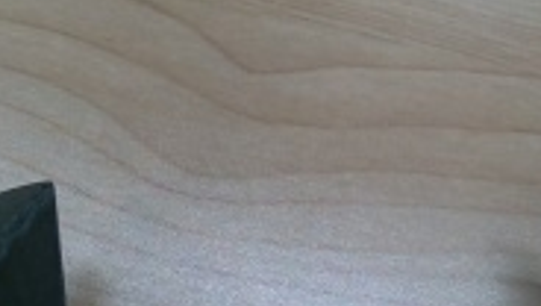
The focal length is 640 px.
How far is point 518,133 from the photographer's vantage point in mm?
120

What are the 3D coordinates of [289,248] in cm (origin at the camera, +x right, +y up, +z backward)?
(0.3, -1.6, -10.7)

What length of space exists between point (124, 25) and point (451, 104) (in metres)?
0.067

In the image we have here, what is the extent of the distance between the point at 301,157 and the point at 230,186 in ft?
0.046

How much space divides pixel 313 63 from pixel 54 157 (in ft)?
0.173

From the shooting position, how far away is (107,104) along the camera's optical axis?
0.400 ft

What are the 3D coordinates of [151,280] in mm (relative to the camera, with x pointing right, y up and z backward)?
(-20, -21, -104)

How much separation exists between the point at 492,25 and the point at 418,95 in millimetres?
25

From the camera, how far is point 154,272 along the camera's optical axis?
0.344 ft

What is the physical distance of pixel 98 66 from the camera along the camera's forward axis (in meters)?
0.127

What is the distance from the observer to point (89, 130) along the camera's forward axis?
0.119 meters

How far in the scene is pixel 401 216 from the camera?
0.111 metres

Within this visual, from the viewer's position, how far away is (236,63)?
0.127 metres

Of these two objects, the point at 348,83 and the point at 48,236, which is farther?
the point at 348,83

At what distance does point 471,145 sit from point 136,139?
62 mm

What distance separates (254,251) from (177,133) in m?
0.027

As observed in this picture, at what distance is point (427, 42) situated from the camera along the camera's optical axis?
0.131 meters

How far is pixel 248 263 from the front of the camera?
10.6cm

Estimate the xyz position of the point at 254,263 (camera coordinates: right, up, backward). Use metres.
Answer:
(-0.003, -0.018, -0.106)

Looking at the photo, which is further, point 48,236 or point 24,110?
point 24,110
